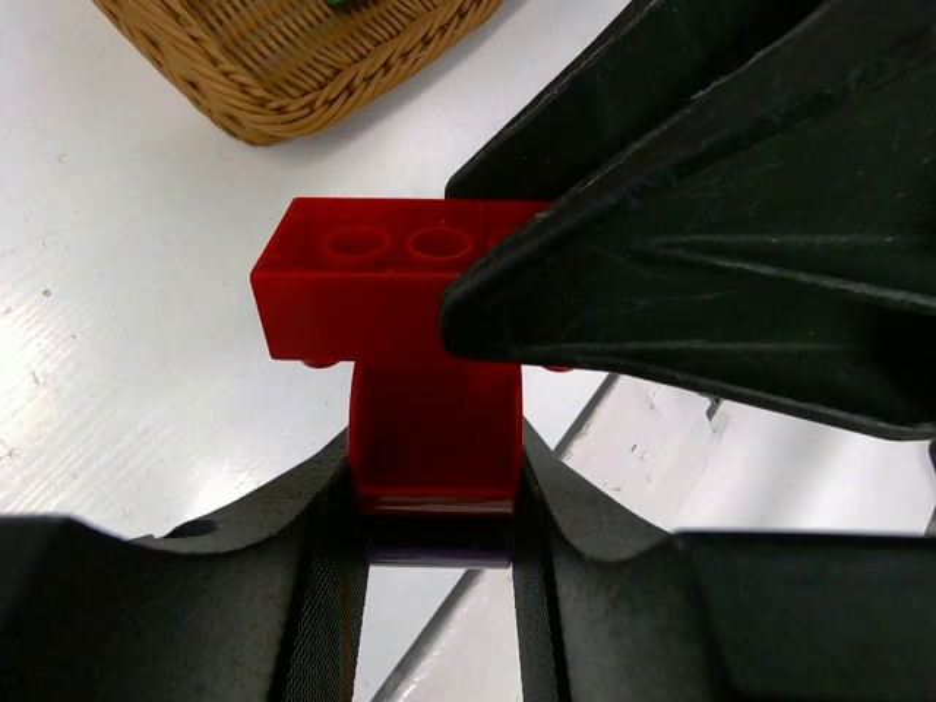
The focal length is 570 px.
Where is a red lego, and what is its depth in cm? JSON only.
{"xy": [435, 432], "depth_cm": 11.1}
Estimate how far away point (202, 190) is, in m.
0.294
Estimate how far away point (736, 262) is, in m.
0.076
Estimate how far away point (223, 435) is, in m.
0.302
